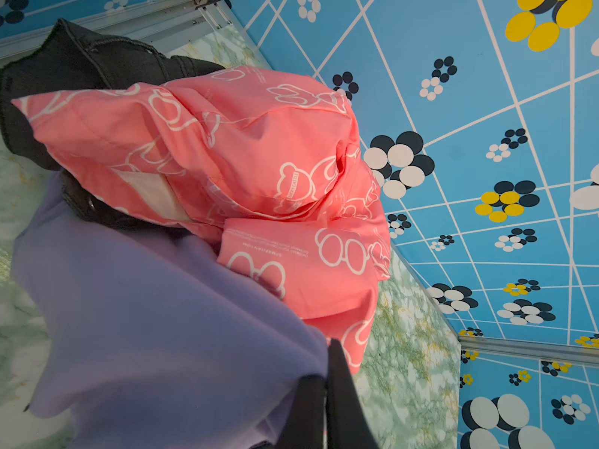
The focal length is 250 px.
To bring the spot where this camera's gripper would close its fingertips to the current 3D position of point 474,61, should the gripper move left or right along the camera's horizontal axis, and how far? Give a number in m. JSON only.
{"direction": "right", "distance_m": 0.265}

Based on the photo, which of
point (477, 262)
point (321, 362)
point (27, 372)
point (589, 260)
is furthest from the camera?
point (477, 262)

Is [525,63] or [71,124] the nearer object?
[71,124]

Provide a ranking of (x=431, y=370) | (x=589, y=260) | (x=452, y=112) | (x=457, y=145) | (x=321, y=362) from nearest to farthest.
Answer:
(x=321, y=362)
(x=452, y=112)
(x=457, y=145)
(x=589, y=260)
(x=431, y=370)

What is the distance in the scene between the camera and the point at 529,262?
56.0cm

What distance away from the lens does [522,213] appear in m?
0.488

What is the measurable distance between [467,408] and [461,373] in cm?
9.7

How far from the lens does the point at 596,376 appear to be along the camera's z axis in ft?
2.076

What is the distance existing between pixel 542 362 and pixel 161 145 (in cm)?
110.1

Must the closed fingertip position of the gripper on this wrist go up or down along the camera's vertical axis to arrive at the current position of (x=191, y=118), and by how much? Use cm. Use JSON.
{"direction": "up", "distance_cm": 9.7}

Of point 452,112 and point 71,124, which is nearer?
point 71,124

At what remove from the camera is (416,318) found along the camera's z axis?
2.271 feet

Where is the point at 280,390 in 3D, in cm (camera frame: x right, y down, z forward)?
(-0.5, 4.9, 8.4)

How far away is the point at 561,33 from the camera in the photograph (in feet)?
0.948

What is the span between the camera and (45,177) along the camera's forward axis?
10.68 inches

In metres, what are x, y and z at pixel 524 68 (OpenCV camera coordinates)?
(0.338, -0.218, 0.332)

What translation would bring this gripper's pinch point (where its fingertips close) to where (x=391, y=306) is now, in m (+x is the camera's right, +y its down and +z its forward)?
(0.227, 0.146, 0.527)

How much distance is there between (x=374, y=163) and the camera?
56.9 centimetres

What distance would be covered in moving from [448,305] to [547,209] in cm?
45.5

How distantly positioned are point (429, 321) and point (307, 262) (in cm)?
77.2

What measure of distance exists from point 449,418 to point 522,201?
0.618 m

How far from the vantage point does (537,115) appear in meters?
0.363

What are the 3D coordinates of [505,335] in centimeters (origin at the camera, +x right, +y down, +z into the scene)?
(68.6, 34.8, 79.2)

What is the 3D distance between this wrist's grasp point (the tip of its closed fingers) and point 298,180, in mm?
81

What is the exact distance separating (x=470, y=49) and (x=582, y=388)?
0.900 m

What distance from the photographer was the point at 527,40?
30.9cm

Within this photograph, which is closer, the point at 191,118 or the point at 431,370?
the point at 191,118
